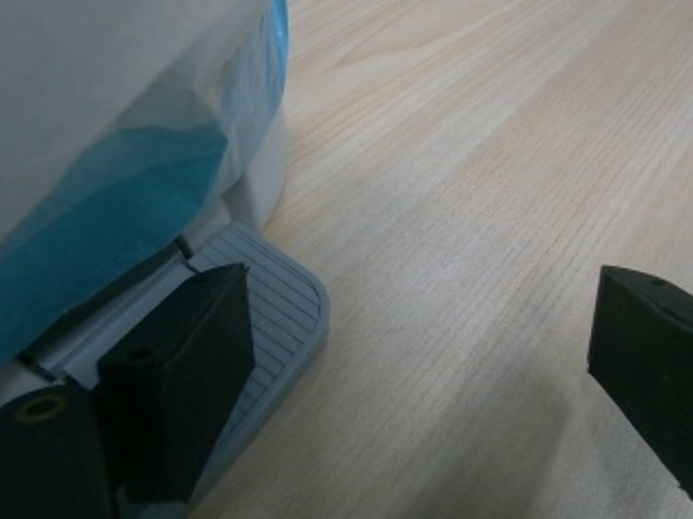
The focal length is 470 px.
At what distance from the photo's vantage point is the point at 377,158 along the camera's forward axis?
0.524ft

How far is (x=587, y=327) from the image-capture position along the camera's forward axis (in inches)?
4.73

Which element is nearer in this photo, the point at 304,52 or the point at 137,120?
the point at 137,120

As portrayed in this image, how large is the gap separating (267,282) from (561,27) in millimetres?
182

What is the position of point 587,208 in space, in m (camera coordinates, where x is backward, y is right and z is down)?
(-0.143, 0.077, -0.016)

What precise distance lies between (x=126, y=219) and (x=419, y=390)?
7.4 centimetres

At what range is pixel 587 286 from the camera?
127 millimetres

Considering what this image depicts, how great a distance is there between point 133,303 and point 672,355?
0.10m

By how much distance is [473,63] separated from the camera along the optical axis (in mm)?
189

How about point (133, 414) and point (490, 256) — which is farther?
point (490, 256)

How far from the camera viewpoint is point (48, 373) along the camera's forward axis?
8.3 cm

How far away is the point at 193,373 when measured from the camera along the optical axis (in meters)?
0.07

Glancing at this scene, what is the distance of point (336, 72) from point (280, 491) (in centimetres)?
15.3

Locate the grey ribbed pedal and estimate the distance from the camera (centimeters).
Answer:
(273, 314), 11.6 centimeters

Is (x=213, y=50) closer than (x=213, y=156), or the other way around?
(x=213, y=50)

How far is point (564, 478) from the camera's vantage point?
100mm

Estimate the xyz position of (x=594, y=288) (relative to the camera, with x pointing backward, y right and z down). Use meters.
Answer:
(-0.127, 0.070, 0.008)

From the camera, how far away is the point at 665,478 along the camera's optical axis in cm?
9.8
